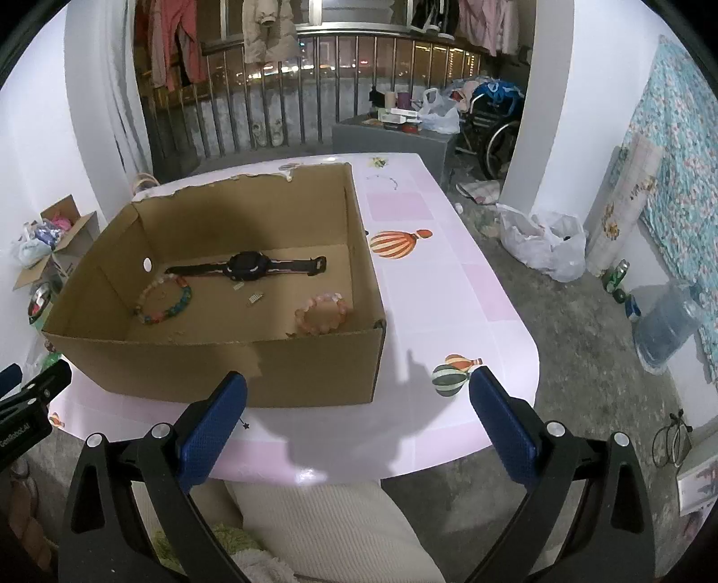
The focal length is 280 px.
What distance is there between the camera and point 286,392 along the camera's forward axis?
18.5 cm

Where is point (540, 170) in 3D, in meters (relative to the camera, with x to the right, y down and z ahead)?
(0.832, -0.574, 0.951)

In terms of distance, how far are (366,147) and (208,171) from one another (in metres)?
1.400

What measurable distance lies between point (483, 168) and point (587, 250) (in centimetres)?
81.3

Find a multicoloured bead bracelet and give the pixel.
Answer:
[164, 301]

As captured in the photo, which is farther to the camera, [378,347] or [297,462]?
[297,462]

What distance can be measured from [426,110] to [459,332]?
1.205 m

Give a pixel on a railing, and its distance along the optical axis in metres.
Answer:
(314, 90), 1.727 metres

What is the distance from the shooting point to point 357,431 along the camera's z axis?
0.208 metres

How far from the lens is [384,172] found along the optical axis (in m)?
0.516

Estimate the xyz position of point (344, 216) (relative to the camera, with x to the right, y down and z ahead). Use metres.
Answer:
(-0.014, -0.098, 0.326)

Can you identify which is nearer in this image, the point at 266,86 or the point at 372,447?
the point at 372,447

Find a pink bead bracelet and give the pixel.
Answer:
(321, 314)

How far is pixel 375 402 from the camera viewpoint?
0.223 meters

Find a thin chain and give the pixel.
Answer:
(395,182)

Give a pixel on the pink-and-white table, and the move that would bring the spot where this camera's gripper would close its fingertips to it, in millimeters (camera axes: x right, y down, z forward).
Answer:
(431,287), offset (85, -48, 178)

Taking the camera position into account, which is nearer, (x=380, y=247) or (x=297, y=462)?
(x=297, y=462)

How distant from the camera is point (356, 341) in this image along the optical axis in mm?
143

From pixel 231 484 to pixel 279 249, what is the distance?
28.0cm

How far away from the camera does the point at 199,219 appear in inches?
11.83

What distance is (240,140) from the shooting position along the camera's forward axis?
1940mm

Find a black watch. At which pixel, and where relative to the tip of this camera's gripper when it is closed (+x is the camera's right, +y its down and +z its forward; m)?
(245, 267), offset (-0.132, -0.072, 0.179)

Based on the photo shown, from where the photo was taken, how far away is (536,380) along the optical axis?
23.6 centimetres
